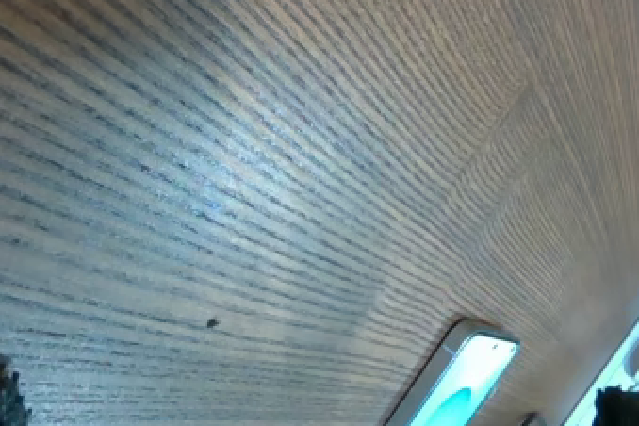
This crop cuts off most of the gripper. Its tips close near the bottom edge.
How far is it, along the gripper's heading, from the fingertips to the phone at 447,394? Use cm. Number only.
10.9
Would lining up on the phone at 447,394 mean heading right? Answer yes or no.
Yes.
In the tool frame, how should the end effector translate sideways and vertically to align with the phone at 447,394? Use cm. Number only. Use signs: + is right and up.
[5.0, -10.1]
